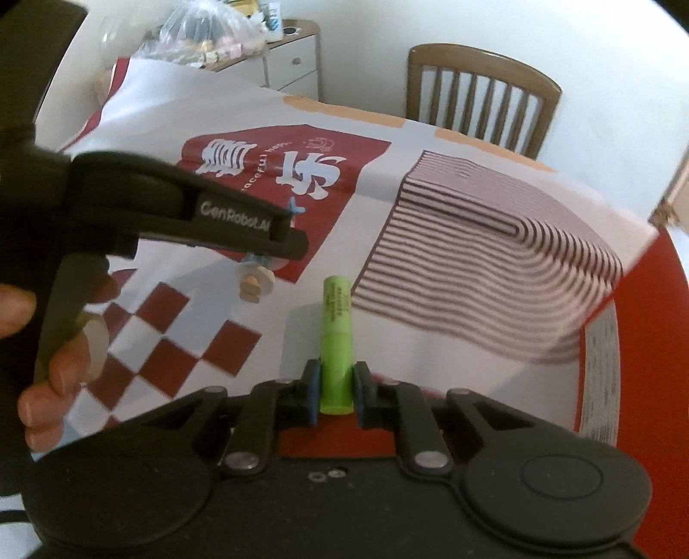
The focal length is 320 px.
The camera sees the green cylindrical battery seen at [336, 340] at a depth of 0.141 meters.
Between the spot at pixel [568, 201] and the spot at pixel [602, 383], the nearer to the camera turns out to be the spot at pixel [602, 383].
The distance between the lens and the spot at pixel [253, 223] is 0.101 meters.
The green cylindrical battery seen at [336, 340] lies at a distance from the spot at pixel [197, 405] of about 0.074 meters.
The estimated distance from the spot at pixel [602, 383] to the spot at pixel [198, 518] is 0.209 meters.
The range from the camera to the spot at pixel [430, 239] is 0.237 meters.
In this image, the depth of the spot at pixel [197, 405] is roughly 0.079 meters.
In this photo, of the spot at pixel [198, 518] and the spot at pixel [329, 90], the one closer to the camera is the spot at pixel [198, 518].
